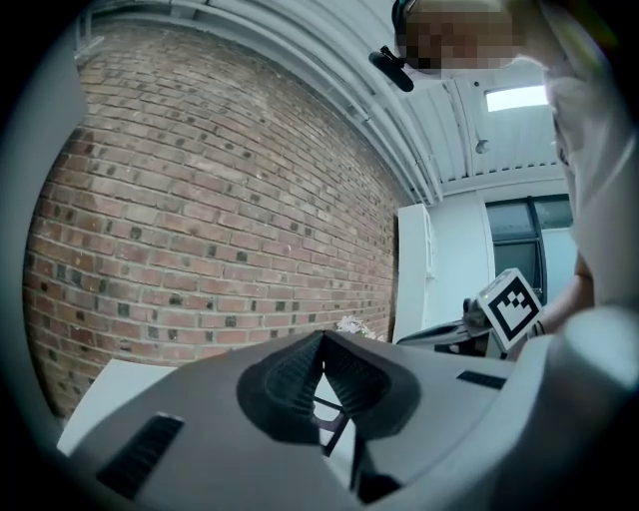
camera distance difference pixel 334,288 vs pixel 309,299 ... 12 centimeters
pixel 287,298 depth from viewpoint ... 62 centimeters
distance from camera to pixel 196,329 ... 38 centimeters
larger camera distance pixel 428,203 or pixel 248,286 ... Pixel 428,203
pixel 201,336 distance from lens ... 39 centimeters
